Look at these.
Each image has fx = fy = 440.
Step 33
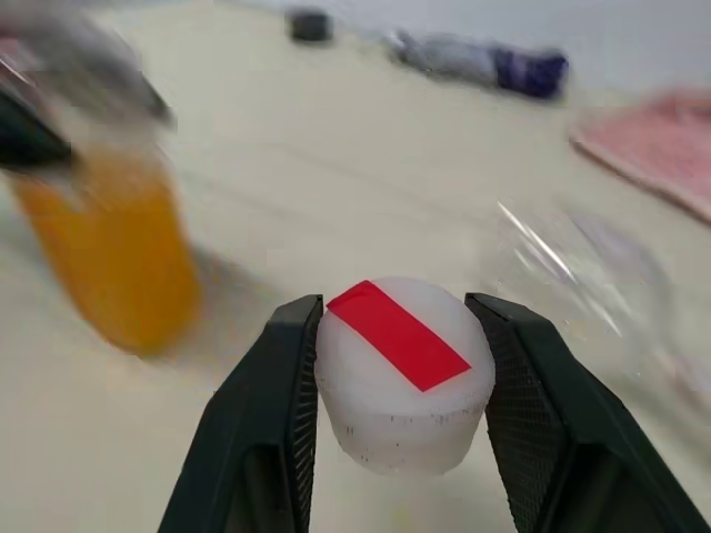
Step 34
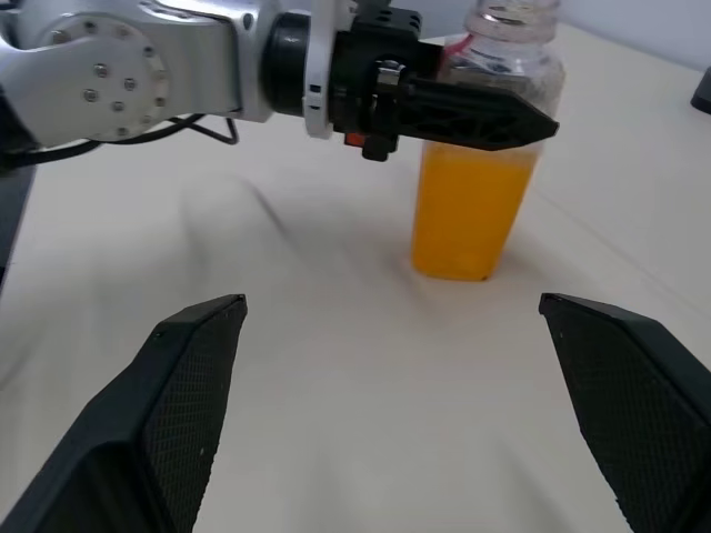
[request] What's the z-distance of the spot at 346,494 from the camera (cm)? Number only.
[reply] 18.8
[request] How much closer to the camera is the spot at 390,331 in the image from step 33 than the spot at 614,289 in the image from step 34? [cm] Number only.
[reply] 19.4
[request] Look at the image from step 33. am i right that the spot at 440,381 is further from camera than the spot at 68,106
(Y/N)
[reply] N
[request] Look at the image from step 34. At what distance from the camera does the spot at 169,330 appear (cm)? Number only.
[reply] 7.5
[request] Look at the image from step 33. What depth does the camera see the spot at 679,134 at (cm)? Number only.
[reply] 39.0
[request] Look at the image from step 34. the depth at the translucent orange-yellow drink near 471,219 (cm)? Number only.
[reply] 25.3
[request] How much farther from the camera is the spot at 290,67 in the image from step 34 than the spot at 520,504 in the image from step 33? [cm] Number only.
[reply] 14.5
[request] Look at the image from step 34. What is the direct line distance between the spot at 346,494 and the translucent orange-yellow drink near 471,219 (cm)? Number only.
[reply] 15.9
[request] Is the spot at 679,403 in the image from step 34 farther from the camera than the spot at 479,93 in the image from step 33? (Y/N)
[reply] N
